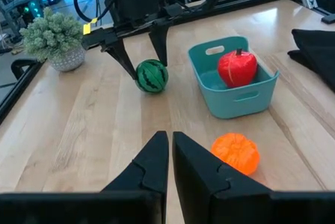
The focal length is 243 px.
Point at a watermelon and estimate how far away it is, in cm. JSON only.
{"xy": [151, 76], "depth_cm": 41.6}
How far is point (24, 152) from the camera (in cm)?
40.5
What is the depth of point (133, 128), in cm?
38.9
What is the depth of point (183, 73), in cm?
48.3
